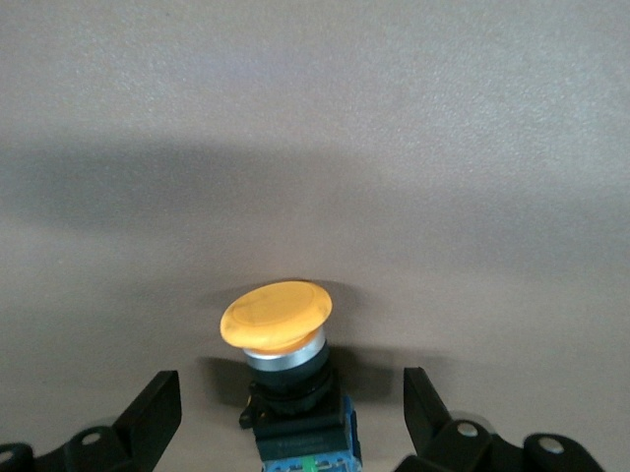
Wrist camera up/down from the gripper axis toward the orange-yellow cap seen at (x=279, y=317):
up
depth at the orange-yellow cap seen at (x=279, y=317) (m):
0.128
